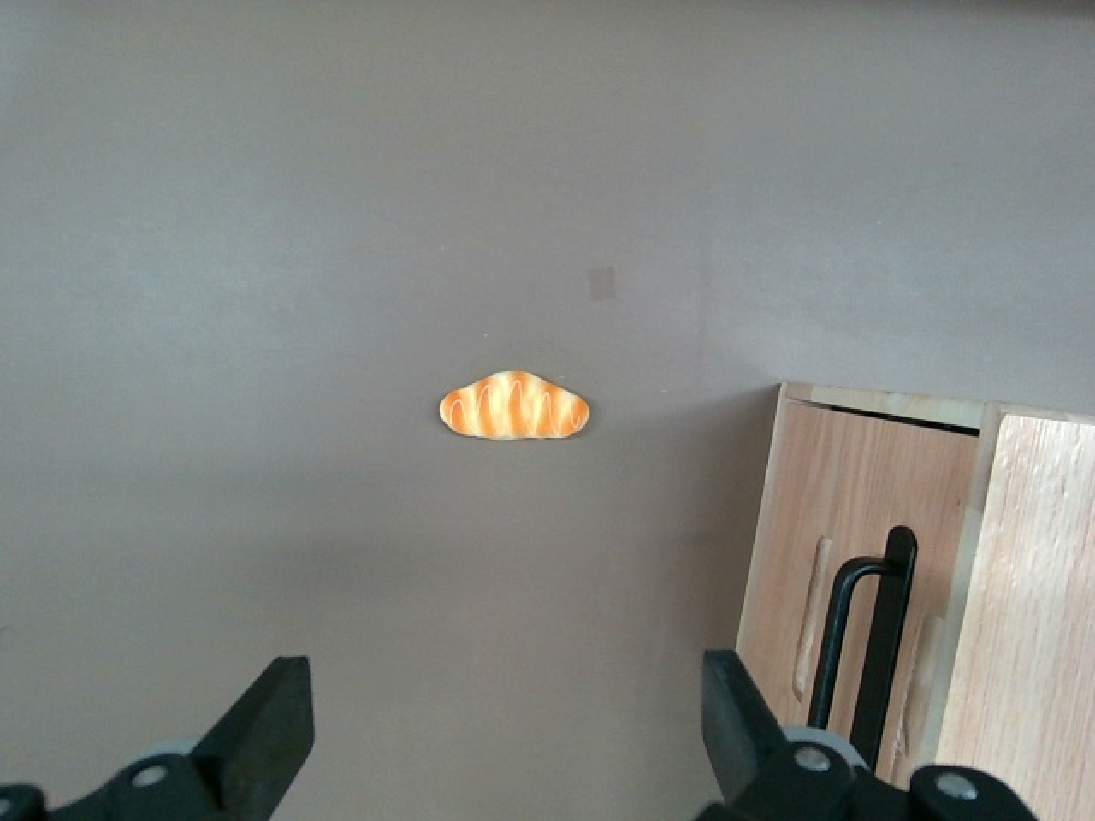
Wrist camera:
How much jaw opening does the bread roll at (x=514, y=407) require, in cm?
Around 6.2 cm.

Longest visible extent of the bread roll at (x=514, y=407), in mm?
Around 135 mm.

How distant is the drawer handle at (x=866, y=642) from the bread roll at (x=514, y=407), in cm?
Around 33.0 cm.

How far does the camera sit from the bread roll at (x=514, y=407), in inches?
Around 23.4 in.

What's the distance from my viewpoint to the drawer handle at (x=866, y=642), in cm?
Around 40.3 cm.

